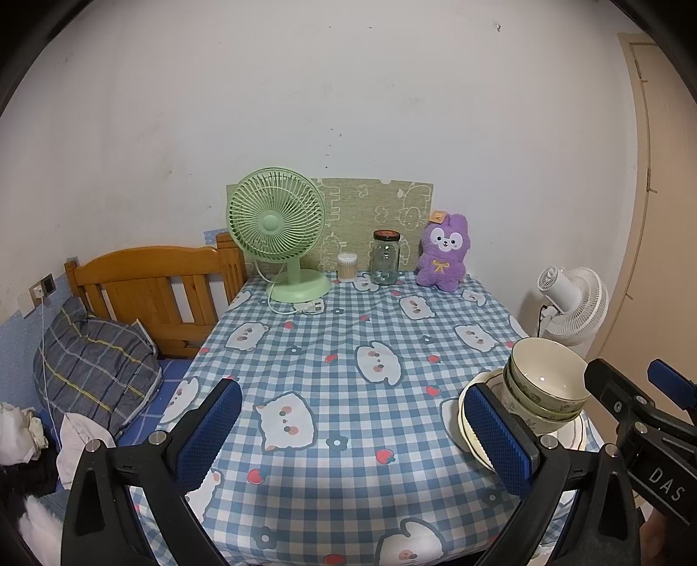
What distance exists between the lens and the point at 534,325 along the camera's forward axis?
0.957 metres

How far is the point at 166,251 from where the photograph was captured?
714 millimetres

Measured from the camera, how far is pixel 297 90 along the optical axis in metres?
0.542

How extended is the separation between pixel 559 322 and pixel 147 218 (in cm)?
143.9

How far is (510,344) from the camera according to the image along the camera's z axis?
505 mm

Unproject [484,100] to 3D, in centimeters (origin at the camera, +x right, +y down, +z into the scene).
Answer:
(39.7, -61.0, 55.2)

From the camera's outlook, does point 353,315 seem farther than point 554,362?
Yes

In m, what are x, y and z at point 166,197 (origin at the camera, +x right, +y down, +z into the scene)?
(-0.588, -0.341, 0.650)

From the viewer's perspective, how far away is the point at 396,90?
1.811 feet

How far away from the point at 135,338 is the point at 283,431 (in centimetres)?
84.3

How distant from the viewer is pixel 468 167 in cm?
66.6

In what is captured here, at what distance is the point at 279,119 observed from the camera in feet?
1.917

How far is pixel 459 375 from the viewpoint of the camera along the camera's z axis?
0.428 m

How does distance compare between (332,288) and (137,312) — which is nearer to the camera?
(332,288)

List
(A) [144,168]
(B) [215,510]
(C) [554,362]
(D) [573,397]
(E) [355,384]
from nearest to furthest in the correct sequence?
1. (B) [215,510]
2. (D) [573,397]
3. (C) [554,362]
4. (E) [355,384]
5. (A) [144,168]

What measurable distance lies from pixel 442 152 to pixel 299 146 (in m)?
0.403

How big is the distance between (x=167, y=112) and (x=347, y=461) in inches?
38.98

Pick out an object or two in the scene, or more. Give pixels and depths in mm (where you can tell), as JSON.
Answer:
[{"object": "green desk fan", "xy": [279, 235], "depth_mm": 529}, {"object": "checked tablecloth", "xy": [349, 392], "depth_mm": 404}, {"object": "glass jar", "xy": [386, 257]}, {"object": "purple plush", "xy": [444, 250], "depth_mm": 685}, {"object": "small swab pot", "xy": [347, 267], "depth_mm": 731}]
